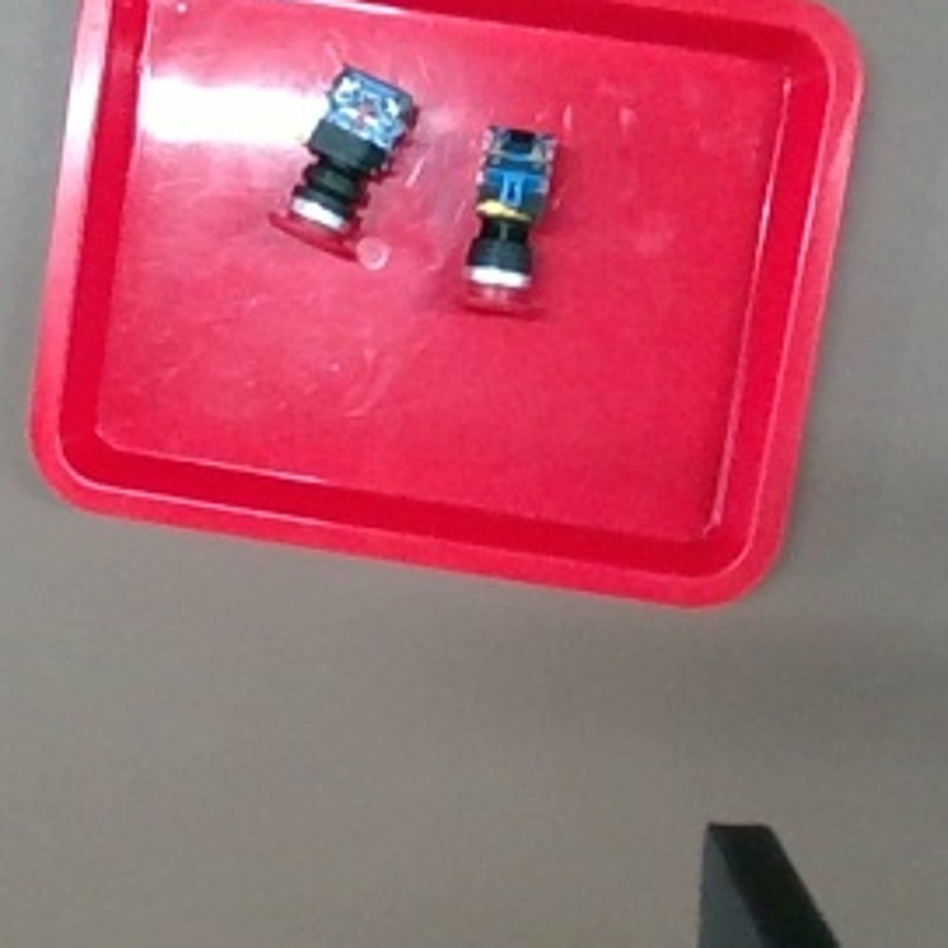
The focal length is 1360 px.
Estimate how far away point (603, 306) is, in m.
0.608
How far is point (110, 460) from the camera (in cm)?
61.7
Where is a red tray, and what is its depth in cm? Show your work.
Position in the image: (243, 379)
Opposite edges: (57, 198), (822, 312)
Span in pixels = √((822 − 57)² + (312 − 198)²) = 773 px
True span ≈ 33.4 cm
Depth = focal length × true span / span in pixels = 1360 × 33.4 / 773 = 58.8 cm
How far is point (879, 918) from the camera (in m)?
0.631
